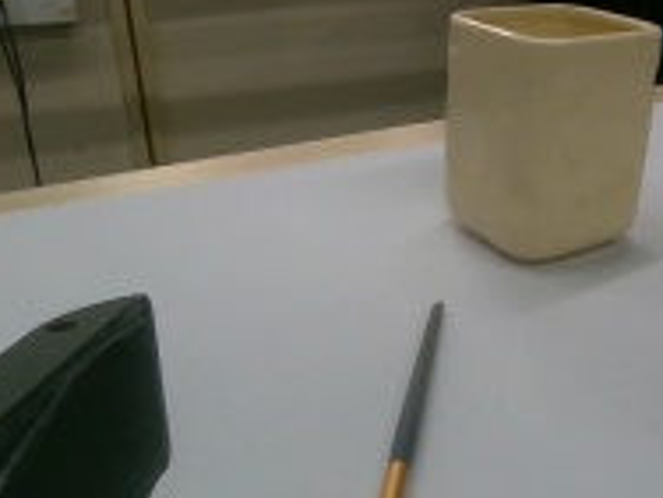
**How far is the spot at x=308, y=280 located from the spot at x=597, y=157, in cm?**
14.8 cm

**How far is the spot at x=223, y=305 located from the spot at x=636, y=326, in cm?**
18.2 cm

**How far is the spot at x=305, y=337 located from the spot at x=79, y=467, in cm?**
24.9 cm

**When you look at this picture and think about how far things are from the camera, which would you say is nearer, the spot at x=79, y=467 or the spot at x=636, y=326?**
The spot at x=79, y=467

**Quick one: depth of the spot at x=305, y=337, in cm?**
32.5 cm

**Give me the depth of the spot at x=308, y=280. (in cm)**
36.9 cm

